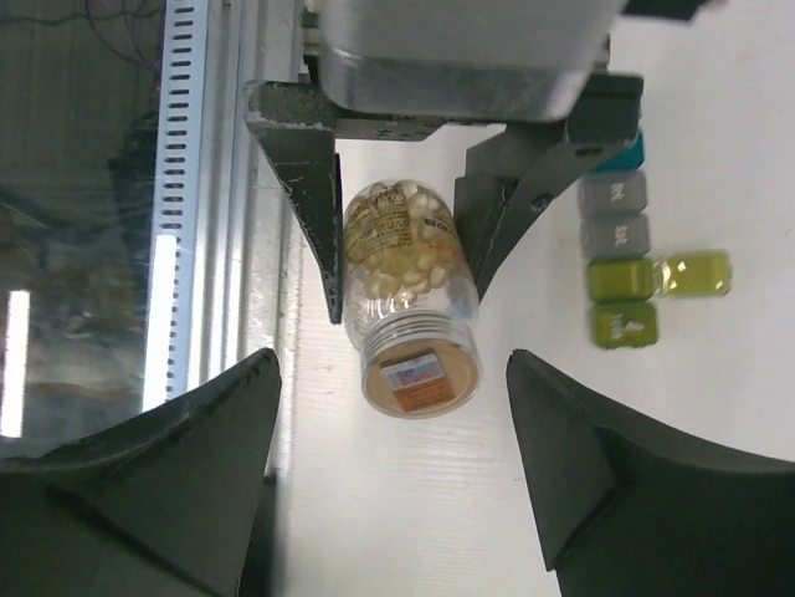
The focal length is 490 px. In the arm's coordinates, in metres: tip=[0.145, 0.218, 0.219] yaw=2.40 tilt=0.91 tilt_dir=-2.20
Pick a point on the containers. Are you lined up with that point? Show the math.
Containers: at (617, 249)
Spot straight below the gripper: (394, 359)
Error right in the image ~ 0.118 m
Error up in the image ~ 0.056 m
Image right, in the arm's axes = (cos(yaw), sin(yaw)) = (cos(2.40), sin(2.40)) = (-0.737, 0.675)
Image up, in the arm's axes = (-sin(yaw), cos(yaw)) = (-0.675, -0.737)
Move = error right * image right + error up * image up = 0.118 * (-0.737, 0.675) + 0.056 * (-0.675, -0.737) = (-0.125, 0.038) m
Goal = tip + move = (0.145, 0.218) + (-0.125, 0.038) = (0.020, 0.256) m
Length of the move = sqrt((-0.125)**2 + 0.038**2) = 0.131 m
Lined up (within 0.02 m)? 0.131 >= 0.02, so no
